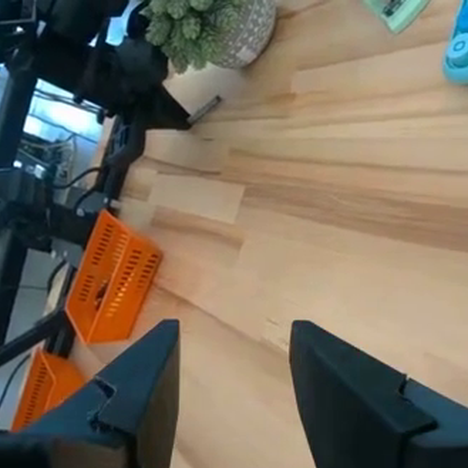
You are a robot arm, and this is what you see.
The side of the image the potted plant must move toward to reach the orange slotted bin @ (120, 263) is the left.
In image terms, the vertical direction the orange slotted bin @ (120, 263) must move to reach the potted plant is up.
